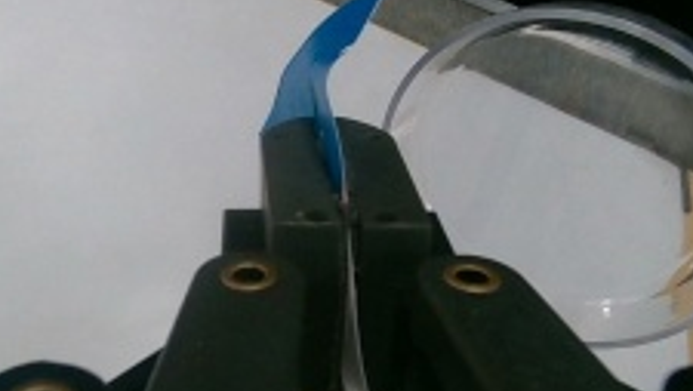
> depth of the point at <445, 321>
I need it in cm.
7.2 centimeters from the camera.
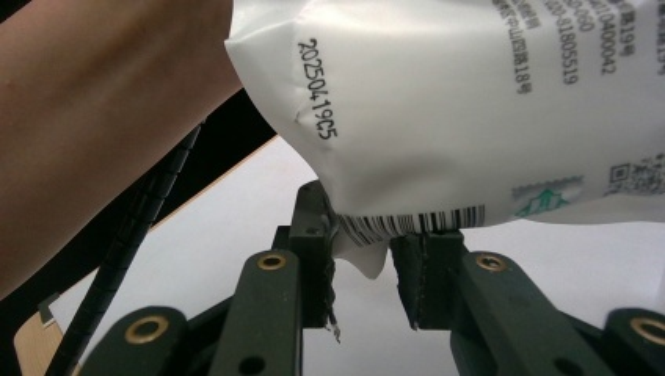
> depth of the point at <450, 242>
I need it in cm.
7.5 centimeters from the camera.
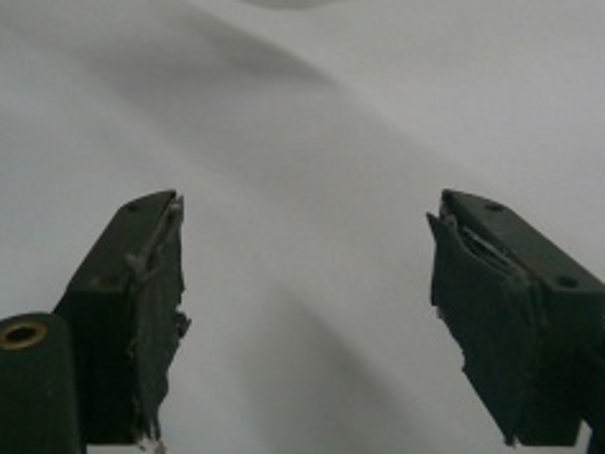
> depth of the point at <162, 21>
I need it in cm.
21.5 centimeters from the camera.
